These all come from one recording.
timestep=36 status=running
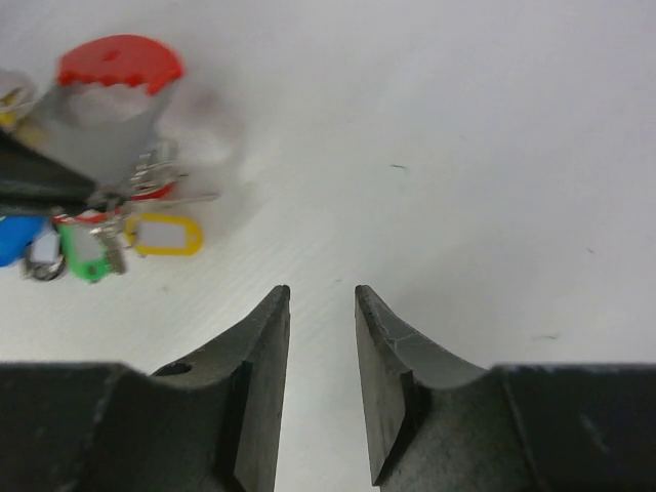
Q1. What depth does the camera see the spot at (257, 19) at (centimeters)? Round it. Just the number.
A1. 23

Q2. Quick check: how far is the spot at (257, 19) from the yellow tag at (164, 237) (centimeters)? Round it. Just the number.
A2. 14

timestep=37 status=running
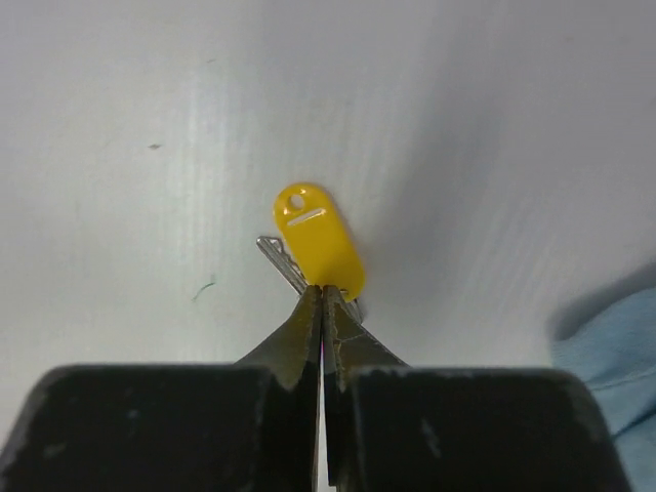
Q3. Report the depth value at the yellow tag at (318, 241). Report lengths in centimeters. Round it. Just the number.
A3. 15

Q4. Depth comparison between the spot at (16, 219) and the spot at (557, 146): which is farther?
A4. spot at (16, 219)

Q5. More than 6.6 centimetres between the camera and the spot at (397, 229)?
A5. Yes.

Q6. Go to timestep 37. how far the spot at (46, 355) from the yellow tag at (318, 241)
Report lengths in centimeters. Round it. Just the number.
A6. 15

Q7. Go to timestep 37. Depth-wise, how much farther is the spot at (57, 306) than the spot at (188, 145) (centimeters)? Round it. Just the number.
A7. 4

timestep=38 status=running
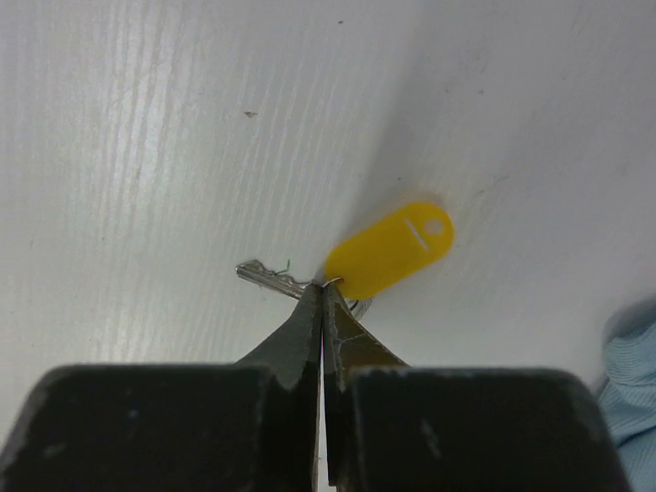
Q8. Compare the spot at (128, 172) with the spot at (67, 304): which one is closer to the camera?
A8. spot at (128, 172)

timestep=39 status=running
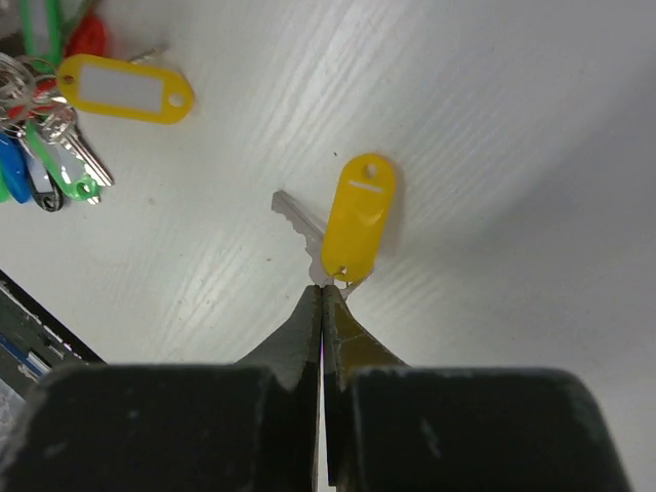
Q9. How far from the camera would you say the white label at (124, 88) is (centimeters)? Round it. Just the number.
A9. 16

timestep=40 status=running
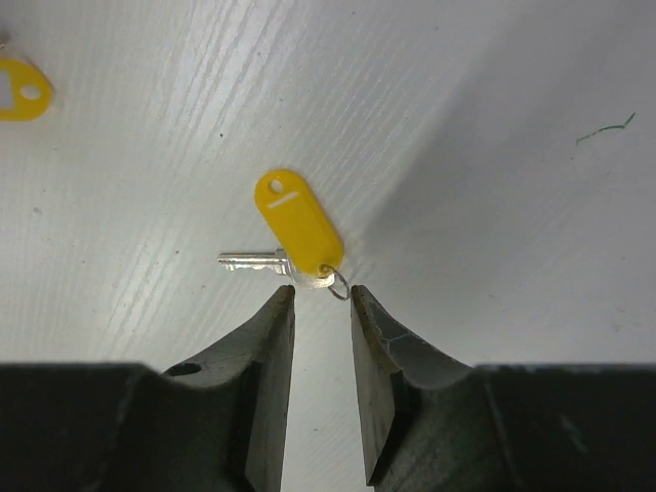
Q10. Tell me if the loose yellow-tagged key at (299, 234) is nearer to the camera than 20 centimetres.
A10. Yes.

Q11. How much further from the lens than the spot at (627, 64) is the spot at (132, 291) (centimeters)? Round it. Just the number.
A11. 8

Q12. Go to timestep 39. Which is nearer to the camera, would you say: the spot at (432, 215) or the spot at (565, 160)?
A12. spot at (565, 160)

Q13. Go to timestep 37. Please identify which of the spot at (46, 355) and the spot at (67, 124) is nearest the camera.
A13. spot at (67, 124)

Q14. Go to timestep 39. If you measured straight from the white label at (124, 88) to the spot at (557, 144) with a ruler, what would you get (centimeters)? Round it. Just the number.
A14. 16

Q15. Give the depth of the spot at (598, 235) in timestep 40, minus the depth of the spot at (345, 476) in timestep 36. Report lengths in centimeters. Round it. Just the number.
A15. -10

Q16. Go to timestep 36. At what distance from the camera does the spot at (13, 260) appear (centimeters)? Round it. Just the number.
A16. 23

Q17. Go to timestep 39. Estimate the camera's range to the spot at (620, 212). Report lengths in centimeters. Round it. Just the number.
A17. 13

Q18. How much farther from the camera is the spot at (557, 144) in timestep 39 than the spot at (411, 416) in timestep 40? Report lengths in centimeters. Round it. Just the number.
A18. 8

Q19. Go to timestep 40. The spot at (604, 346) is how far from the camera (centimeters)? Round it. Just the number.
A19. 17

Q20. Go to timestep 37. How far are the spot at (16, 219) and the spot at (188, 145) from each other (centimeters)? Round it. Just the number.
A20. 8

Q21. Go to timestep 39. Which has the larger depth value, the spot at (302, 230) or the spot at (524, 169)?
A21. spot at (302, 230)

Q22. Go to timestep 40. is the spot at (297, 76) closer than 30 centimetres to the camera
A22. Yes.

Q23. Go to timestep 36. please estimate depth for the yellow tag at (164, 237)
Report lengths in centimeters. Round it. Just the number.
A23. 22

